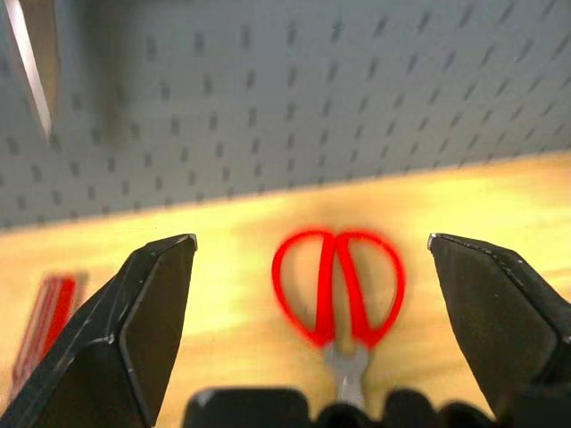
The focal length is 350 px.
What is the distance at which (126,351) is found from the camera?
0.204ft

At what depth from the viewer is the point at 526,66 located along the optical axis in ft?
0.753

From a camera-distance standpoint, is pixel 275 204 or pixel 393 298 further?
pixel 275 204

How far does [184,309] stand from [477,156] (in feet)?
0.942

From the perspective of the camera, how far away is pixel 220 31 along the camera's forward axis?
175 mm

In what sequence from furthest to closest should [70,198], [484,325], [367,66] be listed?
[70,198] → [367,66] → [484,325]

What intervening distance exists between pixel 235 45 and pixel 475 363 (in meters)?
0.174

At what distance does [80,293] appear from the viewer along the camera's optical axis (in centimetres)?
23.9

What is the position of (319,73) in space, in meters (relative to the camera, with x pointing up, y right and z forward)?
(0.082, 0.020, 0.203)

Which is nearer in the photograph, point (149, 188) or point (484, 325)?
point (484, 325)

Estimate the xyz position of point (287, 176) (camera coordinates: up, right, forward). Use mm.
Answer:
(30, 2, 269)

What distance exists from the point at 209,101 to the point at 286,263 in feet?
0.386

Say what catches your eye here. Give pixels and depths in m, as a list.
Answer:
- red screwdriver (40, 325): 0.222 m

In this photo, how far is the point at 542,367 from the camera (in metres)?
0.063

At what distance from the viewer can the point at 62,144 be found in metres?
0.212

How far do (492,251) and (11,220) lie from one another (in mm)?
306

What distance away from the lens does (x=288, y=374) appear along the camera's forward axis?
0.660 ft

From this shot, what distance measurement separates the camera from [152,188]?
25.3cm
